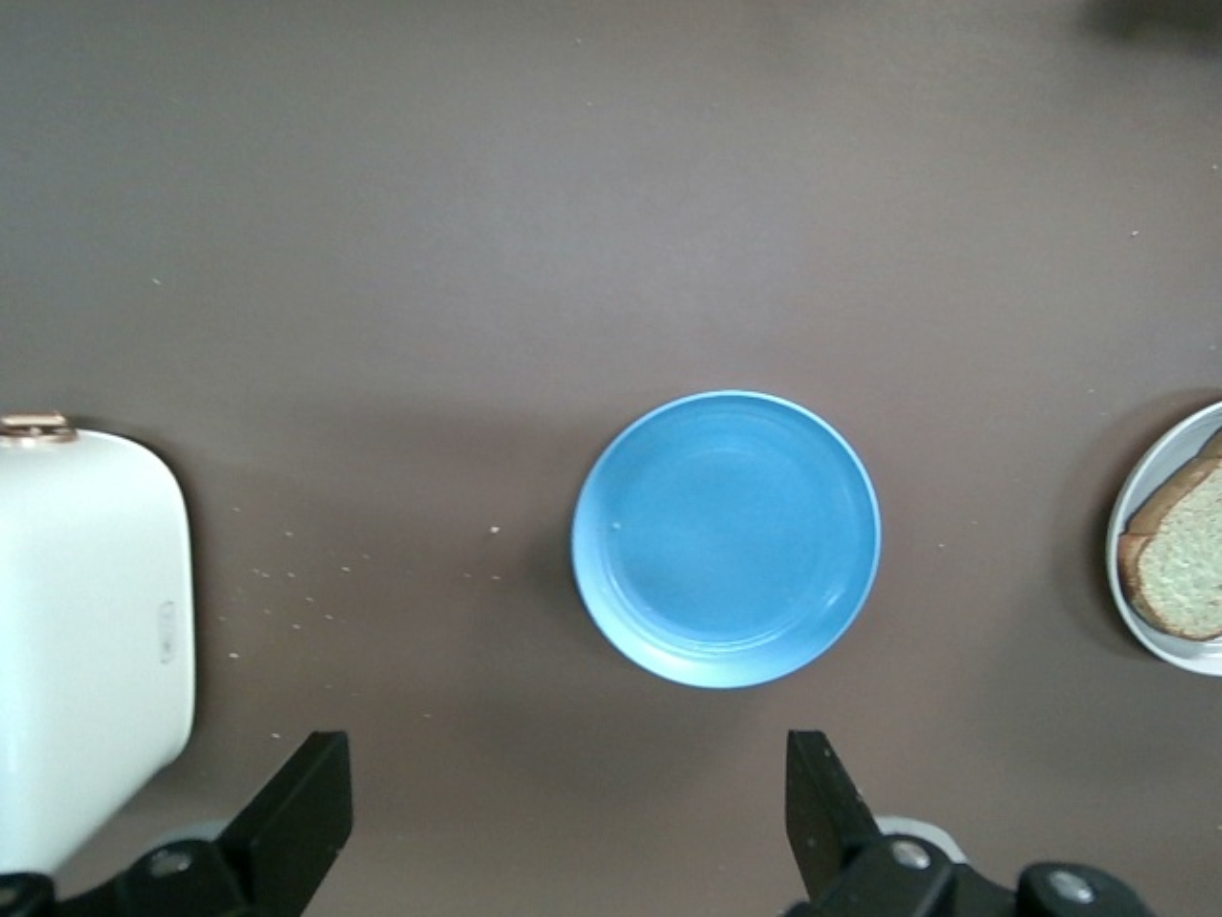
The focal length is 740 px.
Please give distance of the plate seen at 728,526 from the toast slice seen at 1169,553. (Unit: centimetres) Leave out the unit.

30.0

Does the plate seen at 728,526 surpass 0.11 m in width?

Yes.

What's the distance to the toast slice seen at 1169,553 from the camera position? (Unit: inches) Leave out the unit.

19.5

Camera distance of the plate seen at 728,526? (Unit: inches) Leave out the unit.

19.4

